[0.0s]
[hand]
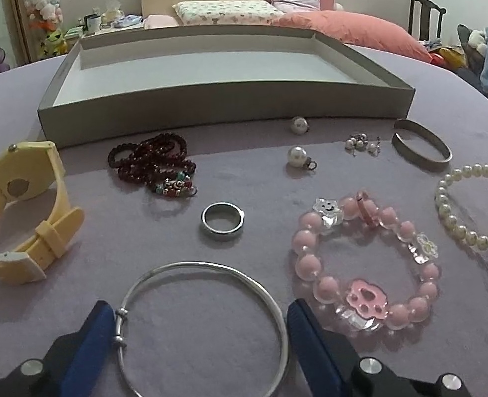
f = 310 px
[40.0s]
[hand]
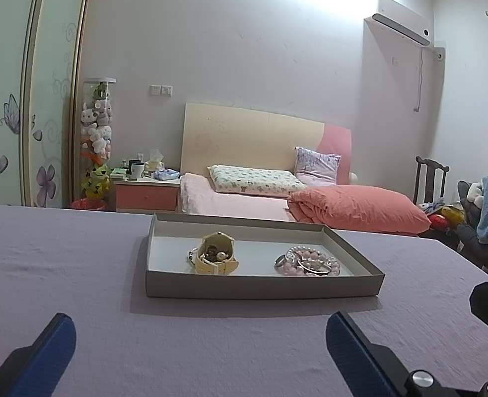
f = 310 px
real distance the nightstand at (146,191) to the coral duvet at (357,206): 1.38 meters
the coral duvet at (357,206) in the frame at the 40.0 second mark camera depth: 1.43 meters
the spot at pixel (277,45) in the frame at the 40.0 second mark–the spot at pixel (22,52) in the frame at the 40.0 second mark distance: 1.91 meters
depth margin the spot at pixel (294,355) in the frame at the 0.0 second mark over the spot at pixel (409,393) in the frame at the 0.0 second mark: 0.05 meters
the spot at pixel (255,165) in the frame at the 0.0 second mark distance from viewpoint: 0.19 meters
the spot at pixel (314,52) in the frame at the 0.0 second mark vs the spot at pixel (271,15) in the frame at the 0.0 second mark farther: The spot at pixel (271,15) in the frame at the 0.0 second mark
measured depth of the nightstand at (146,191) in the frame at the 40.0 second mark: 2.05 meters
